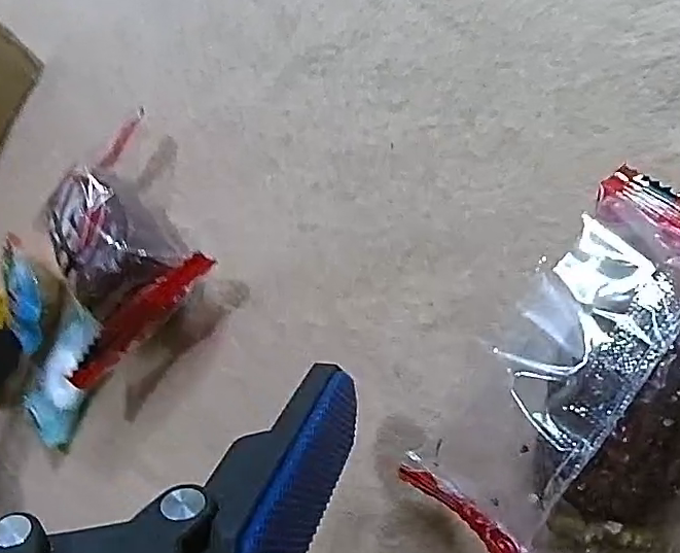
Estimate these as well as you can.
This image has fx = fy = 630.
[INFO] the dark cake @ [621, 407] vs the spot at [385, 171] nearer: The dark cake @ [621, 407]
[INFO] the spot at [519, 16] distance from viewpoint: 16 centimetres
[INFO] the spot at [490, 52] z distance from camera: 16 centimetres
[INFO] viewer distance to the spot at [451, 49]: 16 centimetres
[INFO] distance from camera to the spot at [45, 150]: 25 centimetres
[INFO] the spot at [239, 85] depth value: 20 centimetres
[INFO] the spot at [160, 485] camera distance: 17 centimetres
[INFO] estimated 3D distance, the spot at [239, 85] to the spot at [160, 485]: 12 centimetres
